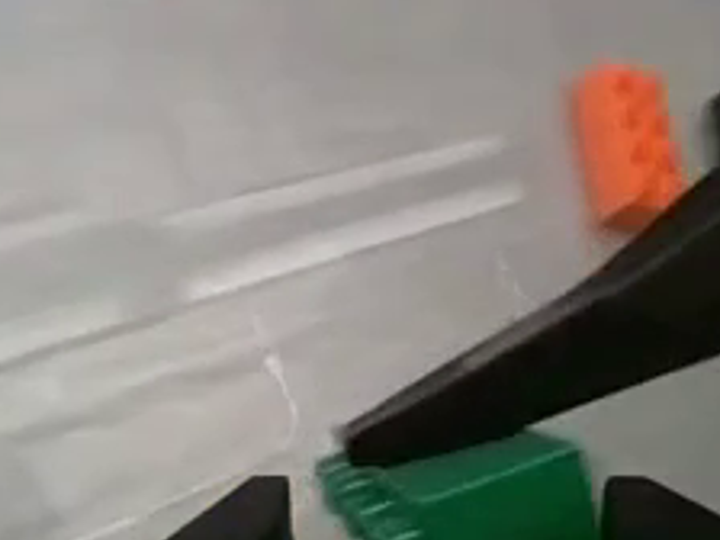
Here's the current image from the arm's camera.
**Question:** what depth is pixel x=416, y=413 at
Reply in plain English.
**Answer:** From the look of it, pixel x=416, y=413 is 0.131 meters from the camera.

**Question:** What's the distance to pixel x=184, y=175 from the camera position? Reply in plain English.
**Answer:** The camera is separated from pixel x=184, y=175 by 0.318 meters.

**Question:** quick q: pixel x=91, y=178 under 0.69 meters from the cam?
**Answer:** yes

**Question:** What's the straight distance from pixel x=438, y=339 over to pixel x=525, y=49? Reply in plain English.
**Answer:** The actual distance between pixel x=438, y=339 and pixel x=525, y=49 is close to 0.151 meters.

